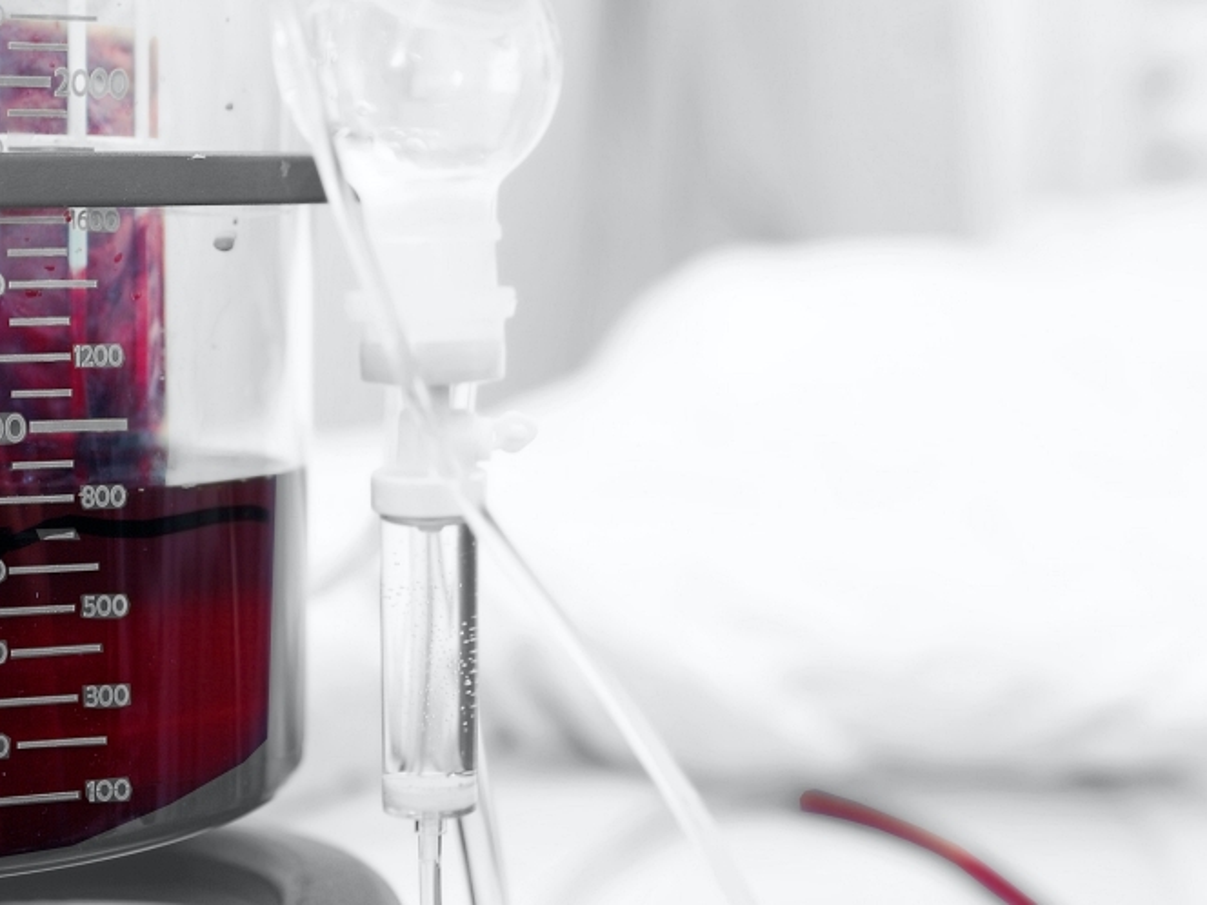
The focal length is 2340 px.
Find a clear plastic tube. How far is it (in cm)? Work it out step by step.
Pixel: (426, 671)
Endpoints: (426, 526), (429, 818)
Apparent span = sqrt((429 - 426)**2 + (818 - 526)**2) = 292 px
Actual span ~ 6.3 cm
Depth = focal length * actual span / apparent span = 2340 * 6.3 / 292 = 50.5 cm
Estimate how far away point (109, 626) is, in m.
0.515
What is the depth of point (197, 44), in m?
0.538
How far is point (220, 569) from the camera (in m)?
0.536
